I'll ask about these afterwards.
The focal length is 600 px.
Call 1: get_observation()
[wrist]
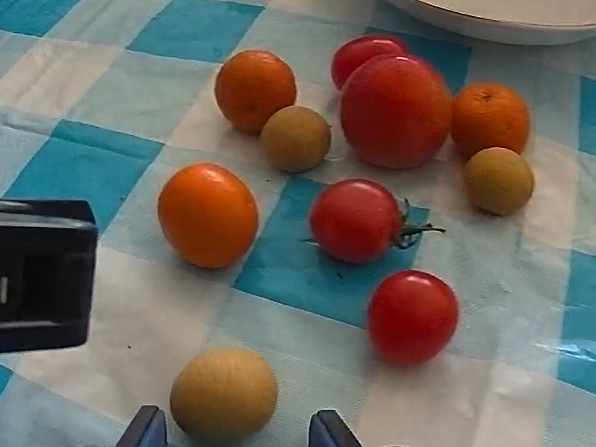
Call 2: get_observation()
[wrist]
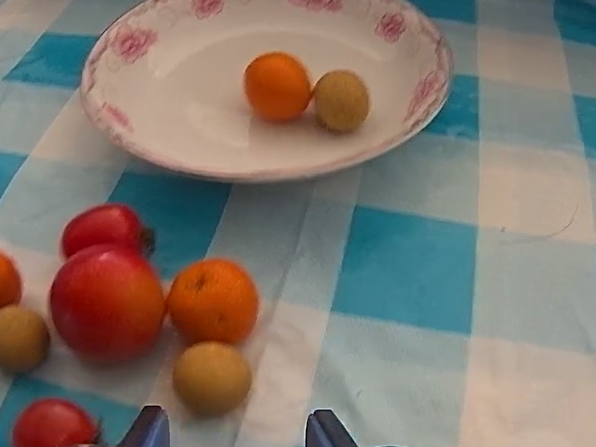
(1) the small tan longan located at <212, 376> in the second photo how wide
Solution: 1.1 inches.
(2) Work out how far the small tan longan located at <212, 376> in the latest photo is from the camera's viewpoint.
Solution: 7.7 inches.
